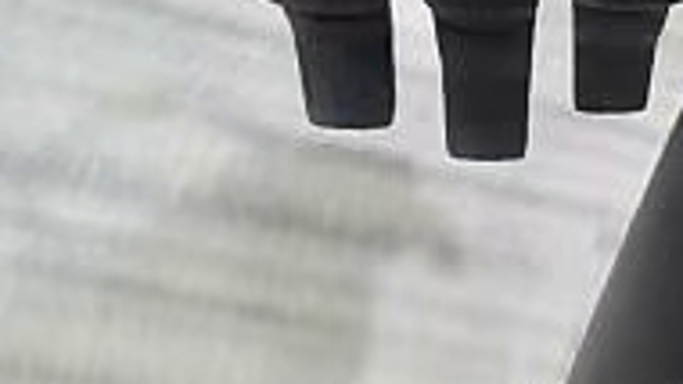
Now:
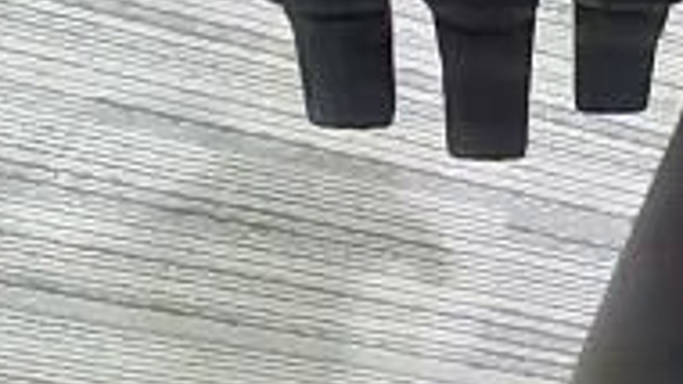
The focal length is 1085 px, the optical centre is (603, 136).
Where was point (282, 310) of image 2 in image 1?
[376, 317]
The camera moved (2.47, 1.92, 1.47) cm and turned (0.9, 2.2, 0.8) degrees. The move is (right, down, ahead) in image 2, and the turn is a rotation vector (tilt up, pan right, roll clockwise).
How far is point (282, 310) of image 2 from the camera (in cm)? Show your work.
Same point in image 1: (376, 317)
Lens distortion: small
Corrected for the turn = (376, 317) rotated by (-0.9, -2.2, -0.8) degrees = (334, 340)
Parallax in x = 334 - 282 = 52 px
Pixels from centre = 334 - 603 = -269 px
Depth = (focal length · move right - pixels from centre · move ahead) / parallax = (1085 · 2.47 - (-269) · 1.47) / 52 = (2679.95 - (-395.43)) / 52 = 3075.38 / 52 = 59.1 cm
